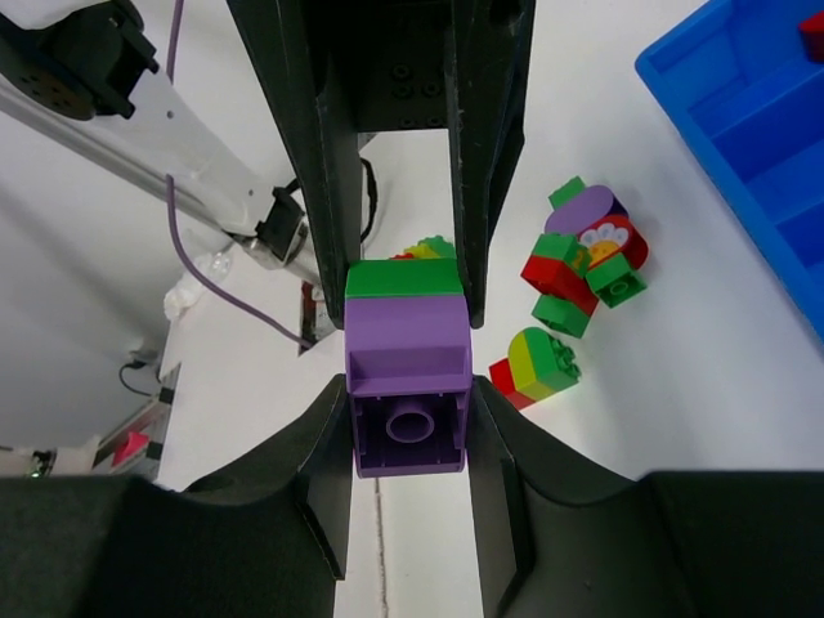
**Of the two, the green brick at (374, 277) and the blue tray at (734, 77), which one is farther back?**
The blue tray.

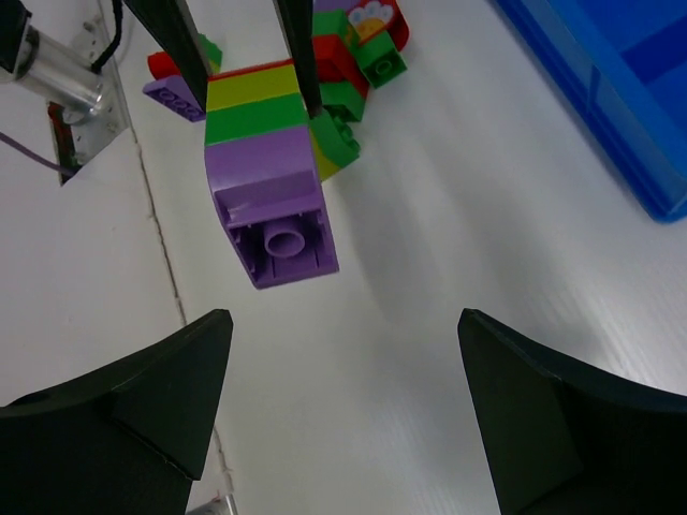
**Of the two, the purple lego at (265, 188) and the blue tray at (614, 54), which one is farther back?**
The blue tray.

